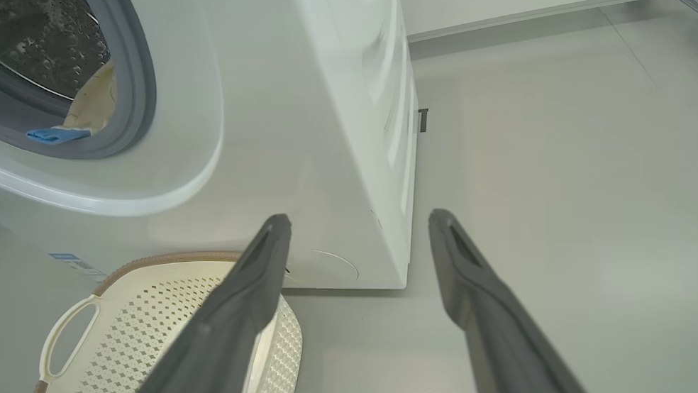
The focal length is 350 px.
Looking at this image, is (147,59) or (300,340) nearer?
(147,59)

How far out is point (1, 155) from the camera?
0.41 m

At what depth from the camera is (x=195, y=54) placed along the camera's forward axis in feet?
0.85

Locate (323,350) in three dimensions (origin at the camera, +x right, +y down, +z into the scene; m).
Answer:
(-0.035, 0.205, 0.481)

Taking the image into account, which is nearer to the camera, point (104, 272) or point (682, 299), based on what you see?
point (682, 299)

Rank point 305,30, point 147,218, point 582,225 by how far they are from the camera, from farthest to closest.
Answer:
point 582,225 → point 147,218 → point 305,30

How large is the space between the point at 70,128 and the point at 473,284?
470 millimetres

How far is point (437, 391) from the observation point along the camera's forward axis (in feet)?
1.33

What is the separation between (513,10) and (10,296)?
1.22 m

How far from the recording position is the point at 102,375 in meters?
0.48

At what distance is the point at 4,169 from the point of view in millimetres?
425

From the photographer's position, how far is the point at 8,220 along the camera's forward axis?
19.69 inches

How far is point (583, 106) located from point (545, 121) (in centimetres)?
7.4

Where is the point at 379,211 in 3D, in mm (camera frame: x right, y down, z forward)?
(31, 14, 354)

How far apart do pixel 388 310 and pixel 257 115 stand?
332 millimetres

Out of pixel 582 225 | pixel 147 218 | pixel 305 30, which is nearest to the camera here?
pixel 305 30

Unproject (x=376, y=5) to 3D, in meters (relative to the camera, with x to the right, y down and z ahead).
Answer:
(0.030, -0.212, 0.373)

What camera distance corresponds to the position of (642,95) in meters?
0.57

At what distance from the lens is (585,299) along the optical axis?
41.5cm

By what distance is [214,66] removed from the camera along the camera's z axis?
9.70 inches

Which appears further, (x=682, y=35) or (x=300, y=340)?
(x=682, y=35)

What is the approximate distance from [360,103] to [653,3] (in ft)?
2.83

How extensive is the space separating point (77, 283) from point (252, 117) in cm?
67.1
